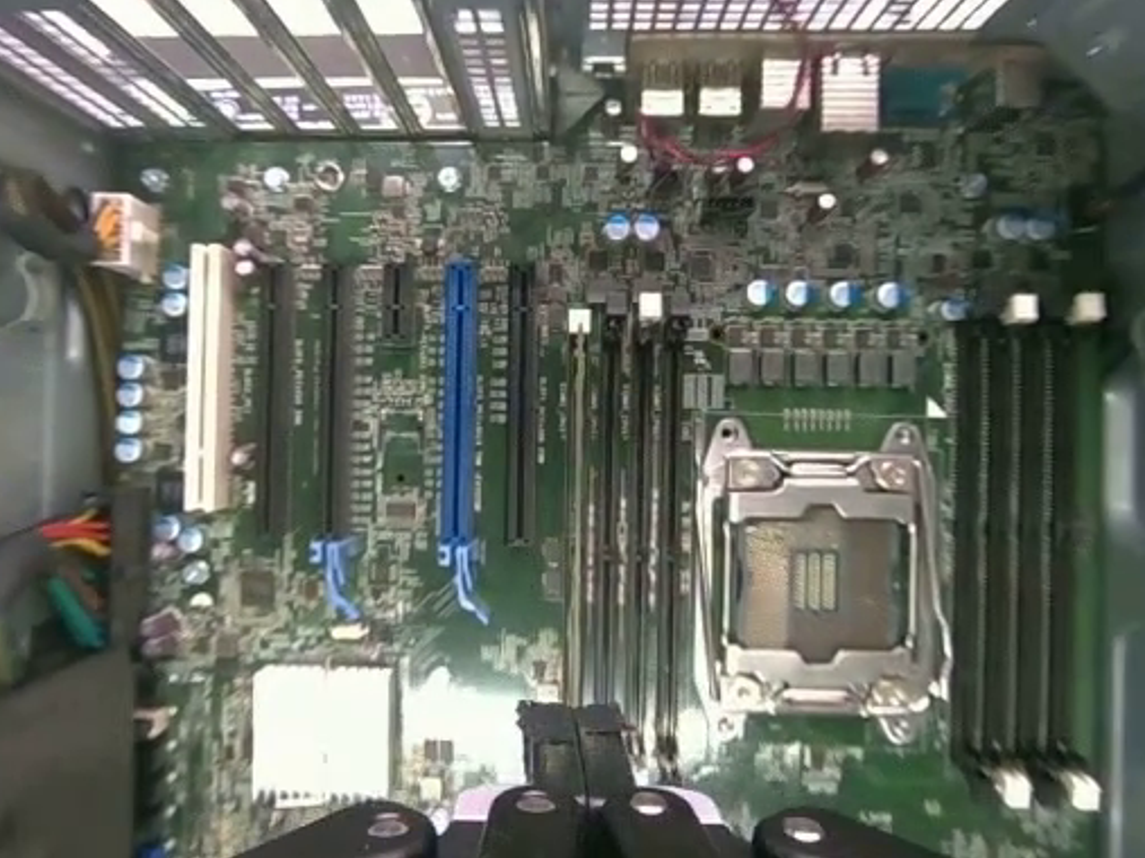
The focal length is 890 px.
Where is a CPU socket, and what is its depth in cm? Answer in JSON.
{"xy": [818, 606], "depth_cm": 28.4}
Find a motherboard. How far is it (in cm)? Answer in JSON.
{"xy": [708, 448], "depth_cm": 28.9}
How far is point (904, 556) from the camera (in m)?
0.283
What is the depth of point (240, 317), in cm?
29.8
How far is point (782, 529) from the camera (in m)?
0.285
